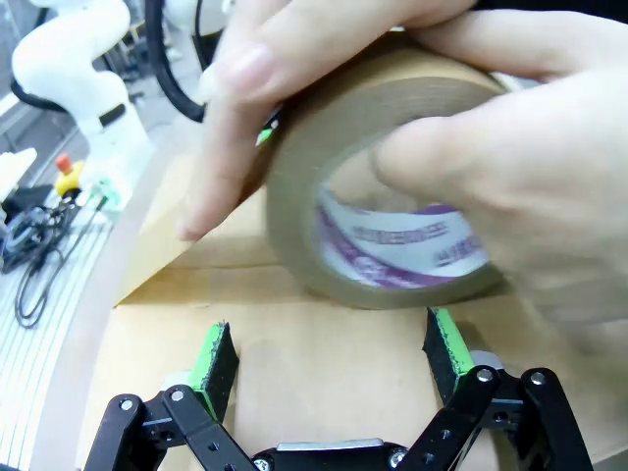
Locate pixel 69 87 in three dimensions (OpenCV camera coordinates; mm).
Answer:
(-386, -246, 427)

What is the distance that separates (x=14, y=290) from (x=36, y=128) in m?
3.191

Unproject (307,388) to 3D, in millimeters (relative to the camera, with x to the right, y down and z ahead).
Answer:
(-3, 60, 141)

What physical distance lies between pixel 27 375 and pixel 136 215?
35.1 centimetres

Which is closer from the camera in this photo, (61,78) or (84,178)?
(61,78)

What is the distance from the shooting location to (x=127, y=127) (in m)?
0.555

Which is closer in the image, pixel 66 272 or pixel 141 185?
pixel 141 185

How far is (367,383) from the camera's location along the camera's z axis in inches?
5.47

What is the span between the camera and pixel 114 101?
0.509m

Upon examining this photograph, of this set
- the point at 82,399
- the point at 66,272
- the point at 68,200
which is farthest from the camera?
the point at 68,200

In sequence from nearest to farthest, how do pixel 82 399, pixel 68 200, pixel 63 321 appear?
pixel 82 399 → pixel 63 321 → pixel 68 200

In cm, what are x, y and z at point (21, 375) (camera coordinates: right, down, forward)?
(-48.6, 21.8, 41.5)

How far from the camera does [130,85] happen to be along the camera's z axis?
3.232m

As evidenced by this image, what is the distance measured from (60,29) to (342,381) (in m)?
0.604

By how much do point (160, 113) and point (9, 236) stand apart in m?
2.422

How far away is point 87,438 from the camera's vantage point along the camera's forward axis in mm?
223

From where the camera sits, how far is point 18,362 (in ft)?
1.417

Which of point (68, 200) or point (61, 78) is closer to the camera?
point (61, 78)

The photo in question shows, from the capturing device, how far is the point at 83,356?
0.914ft

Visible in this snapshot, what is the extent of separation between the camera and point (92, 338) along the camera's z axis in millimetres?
292

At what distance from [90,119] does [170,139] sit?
16.5cm

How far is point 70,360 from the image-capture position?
0.908 feet

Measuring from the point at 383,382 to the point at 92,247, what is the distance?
631 millimetres
